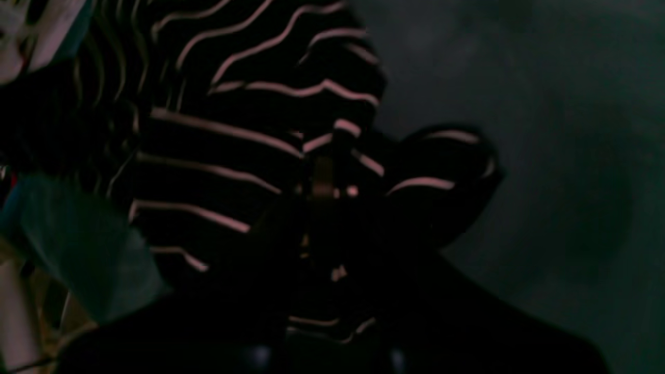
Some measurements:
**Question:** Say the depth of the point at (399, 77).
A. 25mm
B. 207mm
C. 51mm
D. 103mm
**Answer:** B.

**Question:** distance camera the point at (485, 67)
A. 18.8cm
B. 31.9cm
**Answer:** A.

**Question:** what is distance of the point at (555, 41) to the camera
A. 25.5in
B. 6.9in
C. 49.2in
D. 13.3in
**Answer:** B.

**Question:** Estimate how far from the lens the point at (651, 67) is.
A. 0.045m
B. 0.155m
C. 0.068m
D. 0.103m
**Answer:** B.

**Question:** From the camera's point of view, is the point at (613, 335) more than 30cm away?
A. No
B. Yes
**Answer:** A.

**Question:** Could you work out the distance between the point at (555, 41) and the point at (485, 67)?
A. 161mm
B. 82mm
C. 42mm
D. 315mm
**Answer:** C.

